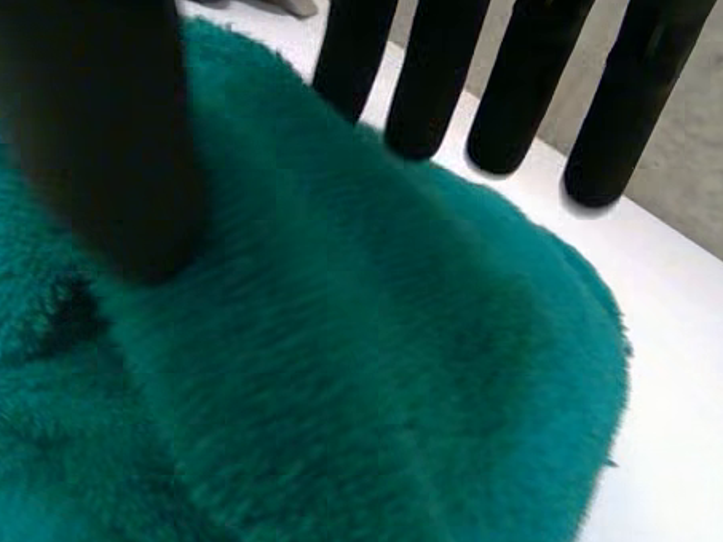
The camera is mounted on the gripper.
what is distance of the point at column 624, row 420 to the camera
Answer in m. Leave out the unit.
0.273

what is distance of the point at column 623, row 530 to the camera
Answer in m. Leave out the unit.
0.218

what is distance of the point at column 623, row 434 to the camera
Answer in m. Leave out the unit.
0.264

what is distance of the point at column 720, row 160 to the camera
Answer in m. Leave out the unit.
0.570

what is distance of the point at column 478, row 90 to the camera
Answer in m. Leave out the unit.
0.697

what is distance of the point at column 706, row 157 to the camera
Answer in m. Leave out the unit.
0.577

